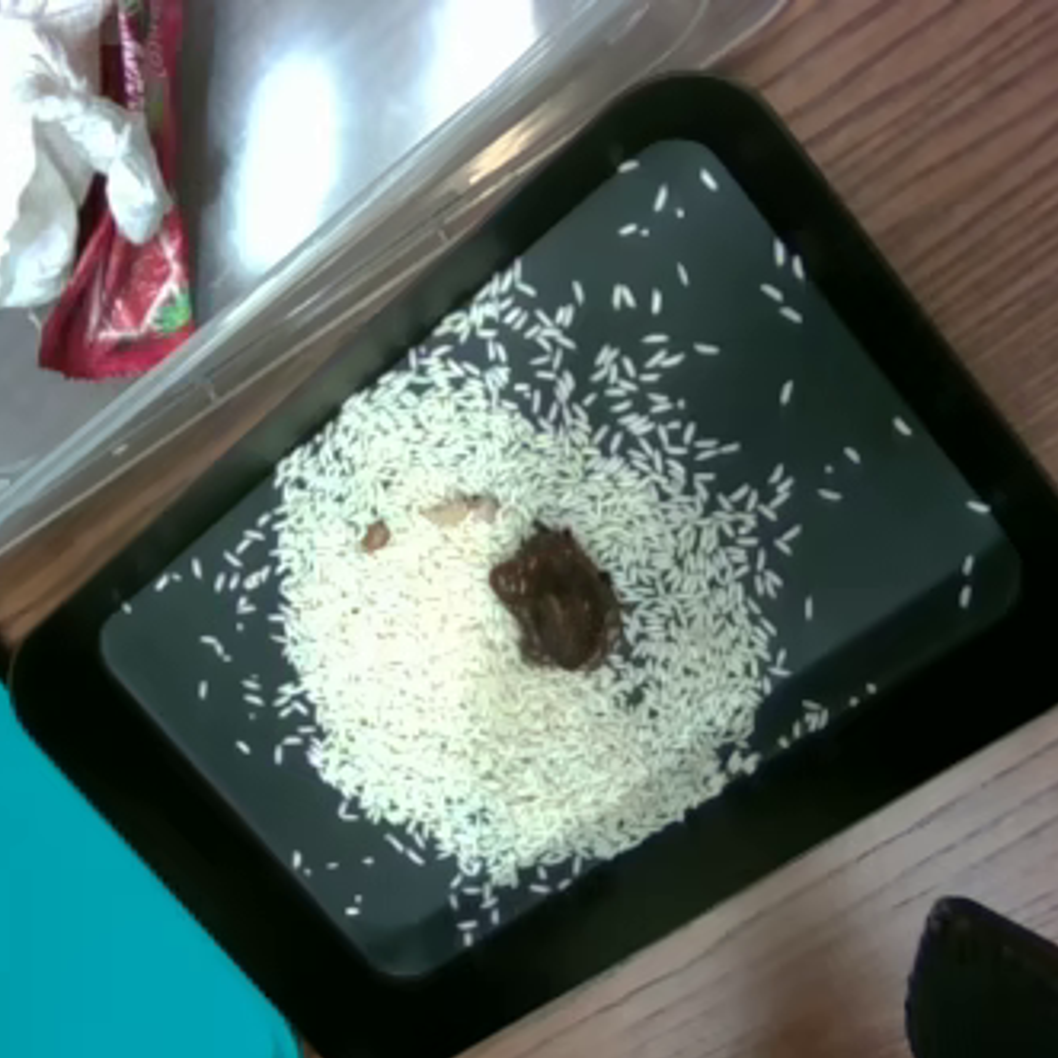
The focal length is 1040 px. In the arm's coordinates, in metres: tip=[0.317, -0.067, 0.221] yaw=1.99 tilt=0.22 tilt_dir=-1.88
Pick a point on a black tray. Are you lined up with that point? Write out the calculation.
Black tray: at (970, 592)
Spot straight below the gripper: (540, 479)
Offset right in the image ≈ 0.125 m
Offset up in the image ≈ -0.028 m
Image right, in the arm's axes = (cos(yaw), sin(yaw)) = (cos(1.99), sin(1.99)) = (-0.407, 0.913)
Image up, in the arm's axes = (-sin(yaw), cos(yaw)) = (-0.913, -0.407)
Move = offset right · image right + offset up · image up = 0.125 · (-0.407, 0.913) + (-0.028) · (-0.913, -0.407) = (-0.025, 0.126) m
New position = tip + move = (0.317, -0.067) + (-0.025, 0.126) = (0.292, 0.059) m
Distance to move = √((-0.025)² + 0.126²) = 0.128 m
Lined up (within 0.02 m)? 0.128 ≥ 0.02, so no
